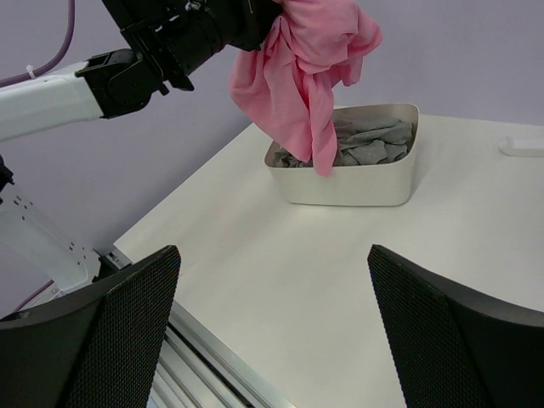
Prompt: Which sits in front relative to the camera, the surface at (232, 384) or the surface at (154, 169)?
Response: The surface at (232, 384).

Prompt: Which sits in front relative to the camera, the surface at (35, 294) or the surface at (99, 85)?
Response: The surface at (99, 85).

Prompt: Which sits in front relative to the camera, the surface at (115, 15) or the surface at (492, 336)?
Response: The surface at (492, 336).

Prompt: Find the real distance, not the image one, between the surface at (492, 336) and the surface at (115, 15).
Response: 16.2 inches.

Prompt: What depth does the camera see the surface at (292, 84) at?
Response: 19.3 inches.

